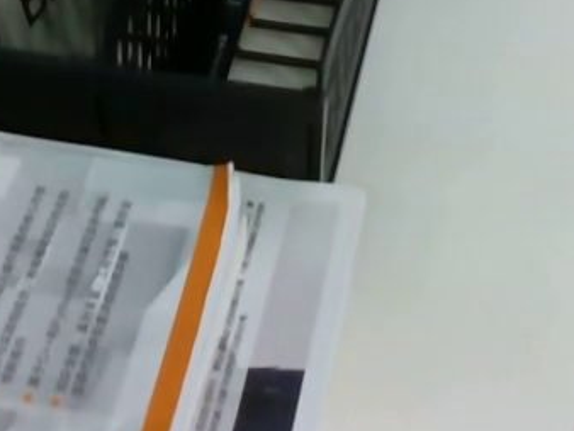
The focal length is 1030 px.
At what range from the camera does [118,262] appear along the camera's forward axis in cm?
33.3

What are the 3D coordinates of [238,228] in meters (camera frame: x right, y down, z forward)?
(-0.017, 0.004, 0.359)

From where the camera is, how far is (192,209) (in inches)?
13.63

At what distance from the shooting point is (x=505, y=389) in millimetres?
393

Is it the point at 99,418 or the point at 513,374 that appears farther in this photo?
the point at 513,374

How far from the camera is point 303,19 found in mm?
519

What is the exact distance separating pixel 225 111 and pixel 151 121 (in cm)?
3.1

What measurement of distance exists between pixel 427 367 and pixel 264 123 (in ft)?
0.371

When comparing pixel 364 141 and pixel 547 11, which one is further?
pixel 547 11

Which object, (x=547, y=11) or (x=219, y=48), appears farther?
(x=547, y=11)

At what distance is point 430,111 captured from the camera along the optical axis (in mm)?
481

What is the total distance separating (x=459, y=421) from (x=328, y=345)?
6.9 centimetres

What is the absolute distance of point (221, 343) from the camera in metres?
0.348

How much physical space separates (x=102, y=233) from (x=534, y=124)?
0.742 feet

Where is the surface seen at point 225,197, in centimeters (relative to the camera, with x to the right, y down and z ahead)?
(-2.1, -0.6, 34.6)

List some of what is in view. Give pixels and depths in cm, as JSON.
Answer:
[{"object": "bare white table", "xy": [554, 83], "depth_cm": 49.3}, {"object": "stand", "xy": [46, 92], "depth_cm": 38.1}]

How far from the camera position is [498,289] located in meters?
0.421

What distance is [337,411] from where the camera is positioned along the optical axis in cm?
38.6
